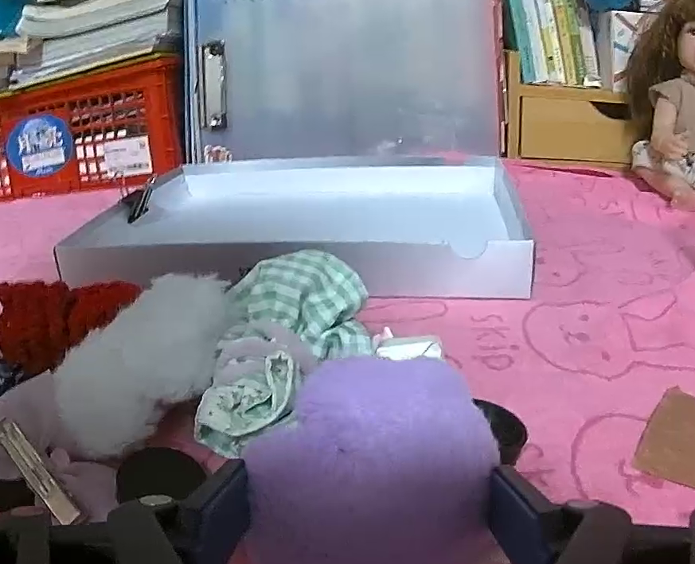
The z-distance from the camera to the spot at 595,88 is 62.8 cm.
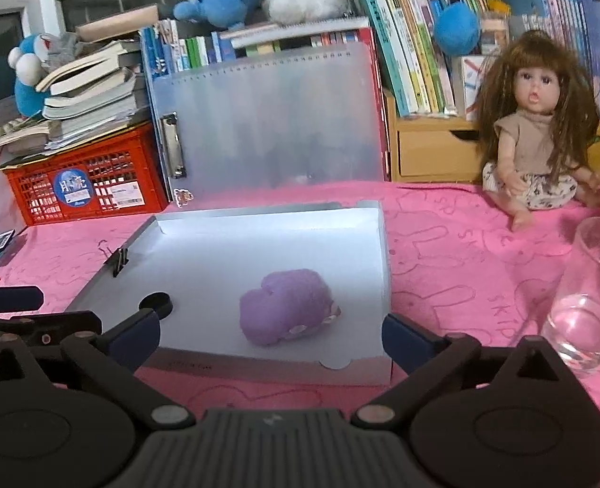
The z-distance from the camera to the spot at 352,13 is 44.1 cm.
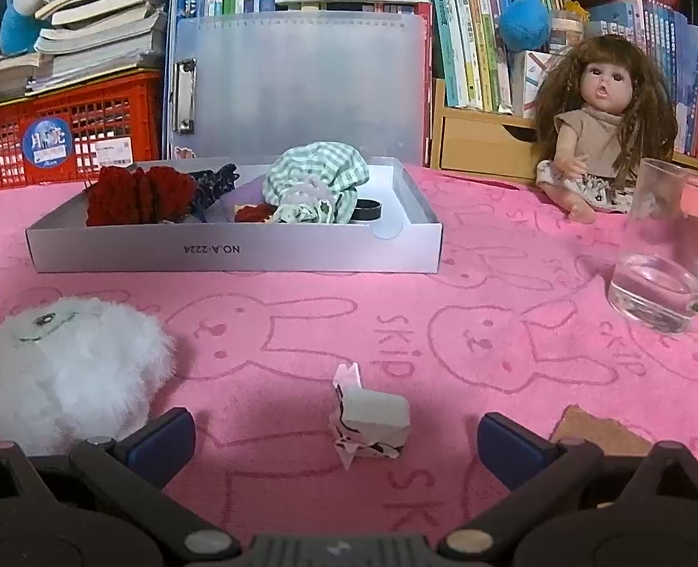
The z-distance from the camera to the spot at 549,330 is 23.8 cm.
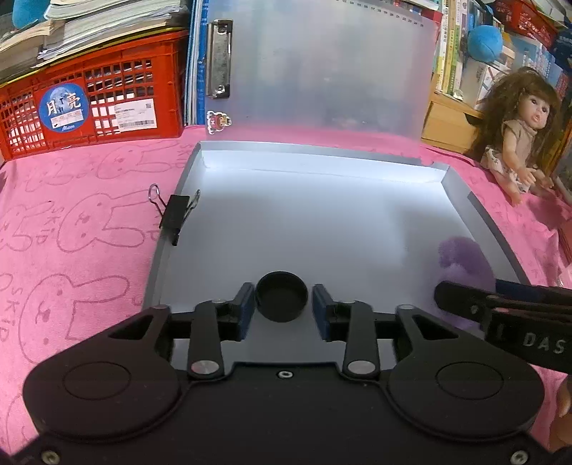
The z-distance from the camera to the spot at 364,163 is 27.6 cm.
